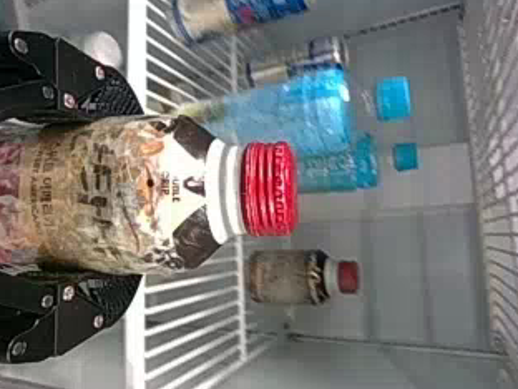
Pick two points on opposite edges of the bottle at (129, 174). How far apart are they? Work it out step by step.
Actual size ≈ 5.8 cm
Opposite edges: (129, 117), (129, 273)
Size in the image = 273 − 117 = 156 px
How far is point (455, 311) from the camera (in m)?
0.497
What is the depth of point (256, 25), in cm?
33.5
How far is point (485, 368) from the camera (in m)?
0.407
